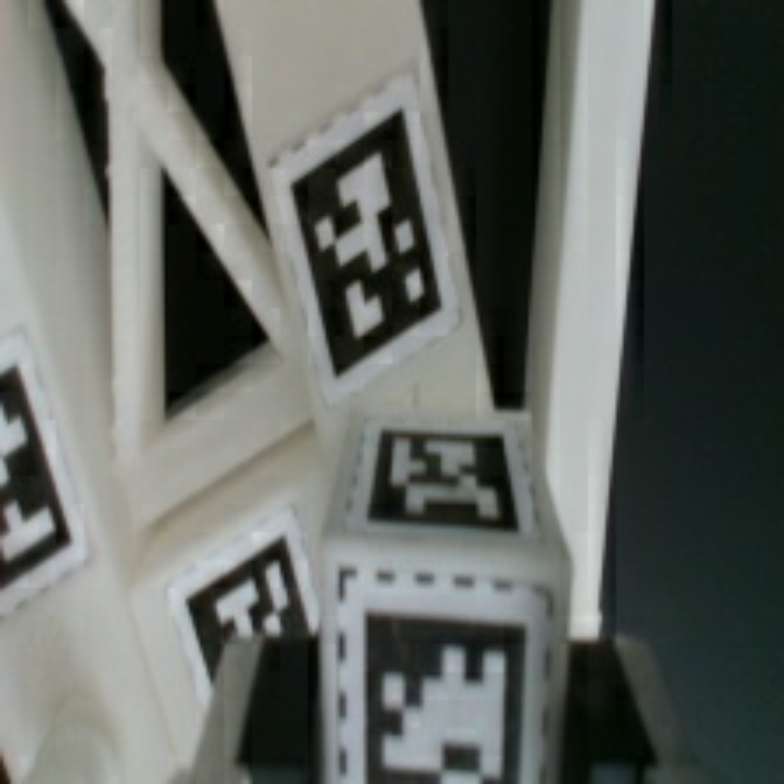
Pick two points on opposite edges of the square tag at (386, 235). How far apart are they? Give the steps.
Real span ≈ 2.6 cm
Edges: (293, 254), (438, 225)
Span in pixels = √((438 − 293)² + (254 − 225)²) = 148 px
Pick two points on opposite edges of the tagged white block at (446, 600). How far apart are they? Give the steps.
Real span ≈ 2.8 cm
Edges: (327, 600), (565, 600)
Span in pixels = 565 − 327 = 238 px
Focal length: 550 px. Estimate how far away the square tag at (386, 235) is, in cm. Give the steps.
Distance = focal length × real span / span in pixels = 550 × 2.6 / 148 = 9.7 cm
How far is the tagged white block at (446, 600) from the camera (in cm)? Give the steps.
Distance = focal length × real span / span in pixels = 550 × 2.8 / 238 = 6.5 cm
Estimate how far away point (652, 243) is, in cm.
19.3
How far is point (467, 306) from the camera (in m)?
0.099
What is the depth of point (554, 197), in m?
0.170
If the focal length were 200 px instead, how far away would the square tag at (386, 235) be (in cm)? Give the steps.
Distance = focal length × real span / span in pixels = 200 × 2.6 / 148 = 3.5 cm
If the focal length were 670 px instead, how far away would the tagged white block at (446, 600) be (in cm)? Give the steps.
Distance = focal length × real span / span in pixels = 670 × 2.8 / 238 = 7.9 cm
